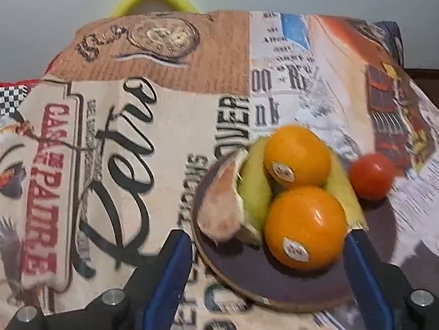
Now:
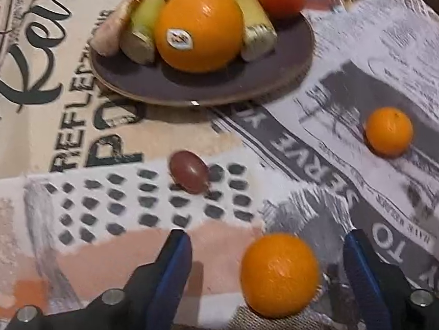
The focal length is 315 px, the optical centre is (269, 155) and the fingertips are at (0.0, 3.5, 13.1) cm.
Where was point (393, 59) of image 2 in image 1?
out of view
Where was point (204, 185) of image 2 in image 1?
out of view
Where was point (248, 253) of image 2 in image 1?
out of view
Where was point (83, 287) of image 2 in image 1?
out of view
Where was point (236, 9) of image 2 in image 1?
[340, 212]
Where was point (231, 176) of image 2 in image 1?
out of view
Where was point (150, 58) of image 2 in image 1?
[255, 244]
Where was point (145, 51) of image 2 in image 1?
[253, 239]
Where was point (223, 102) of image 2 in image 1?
[328, 306]
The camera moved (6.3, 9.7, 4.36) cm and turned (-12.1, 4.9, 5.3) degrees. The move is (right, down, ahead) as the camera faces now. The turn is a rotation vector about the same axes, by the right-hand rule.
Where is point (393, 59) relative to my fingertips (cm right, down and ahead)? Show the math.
Same point in image 1: out of view, so can't triangulate
Estimated depth ~ 28.2 cm
Right of the camera ~ 12.3 cm
Down from the camera ~ -9.4 cm
Offset = (right, down, depth) - fingertips = (12.3, -9.4, 28.2) - (0.0, 3.5, 13.1) = (12.3, -12.9, 15.1) cm
Between the fingers? no
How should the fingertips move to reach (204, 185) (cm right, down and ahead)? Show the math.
Same point in image 1: out of view, so can't triangulate
Estimated depth ~ 17.0 cm
Right of the camera = (x - centre x) * depth / focal length = (204 - 269) * 17.0 / 315 = -3.5 cm
Down from the camera = (y - centre y) * depth / focal length = (185 - 155) * 17.0 / 315 = 1.6 cm
Offset = (right, down, depth) - fingertips = (-3.5, 1.6, 17.0) - (0.0, 3.5, 13.1) = (-3.5, -1.9, 3.9) cm
Between the fingers? no
